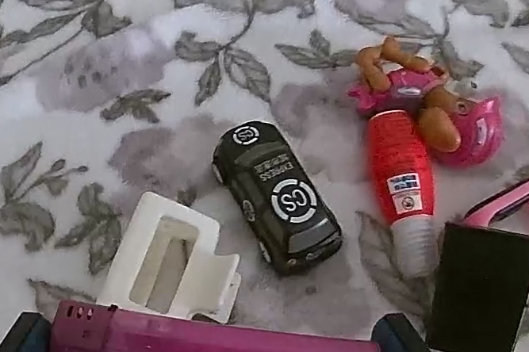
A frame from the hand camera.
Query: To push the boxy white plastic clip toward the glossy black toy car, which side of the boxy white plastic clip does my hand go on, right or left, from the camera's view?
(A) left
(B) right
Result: (A)
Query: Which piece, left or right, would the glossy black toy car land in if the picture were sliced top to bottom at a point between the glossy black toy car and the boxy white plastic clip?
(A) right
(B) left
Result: (A)
